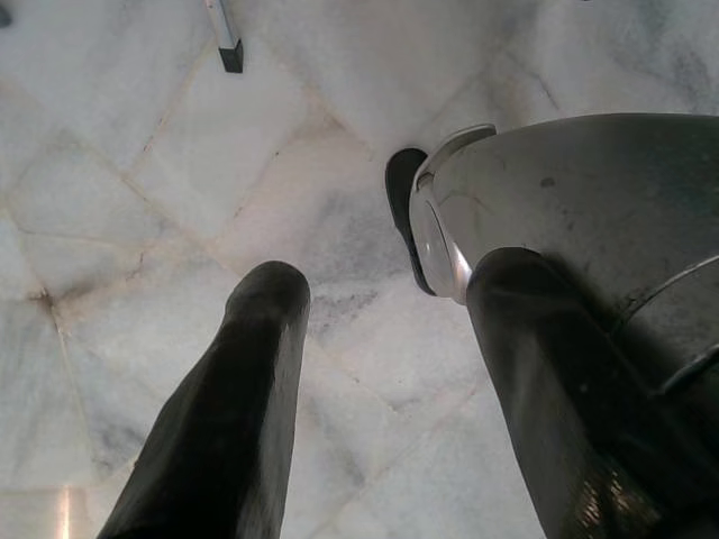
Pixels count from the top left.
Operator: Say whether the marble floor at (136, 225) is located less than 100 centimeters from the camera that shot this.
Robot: Yes
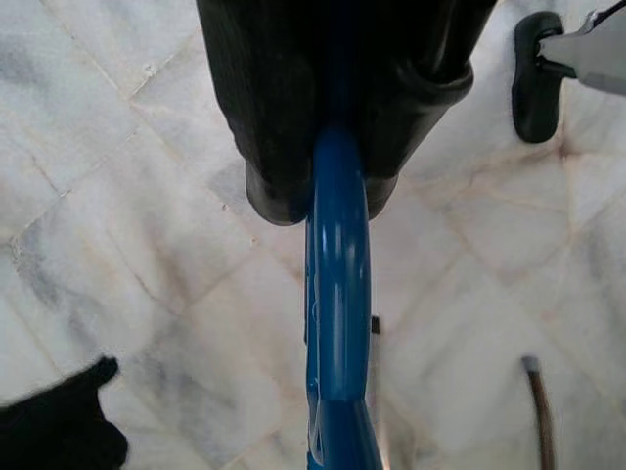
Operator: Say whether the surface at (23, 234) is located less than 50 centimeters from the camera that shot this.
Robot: No
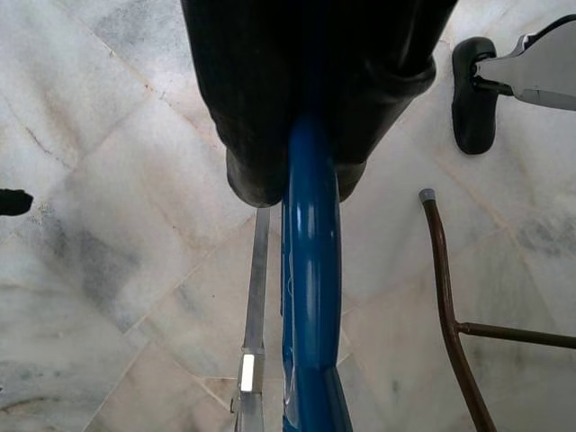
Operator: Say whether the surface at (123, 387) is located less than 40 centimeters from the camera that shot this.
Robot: No
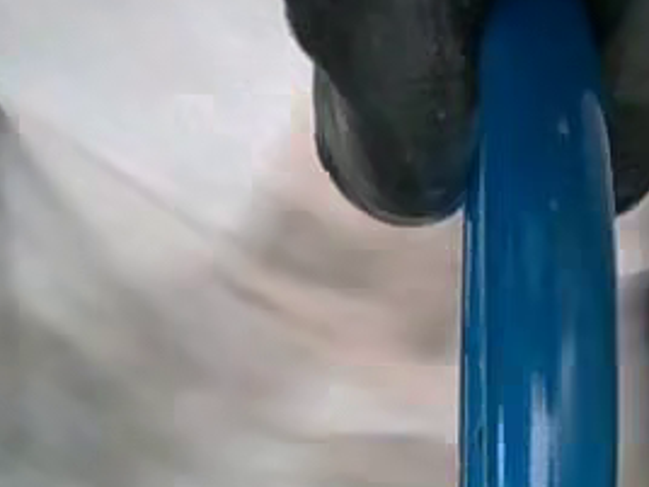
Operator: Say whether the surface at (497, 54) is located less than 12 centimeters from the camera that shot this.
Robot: Yes
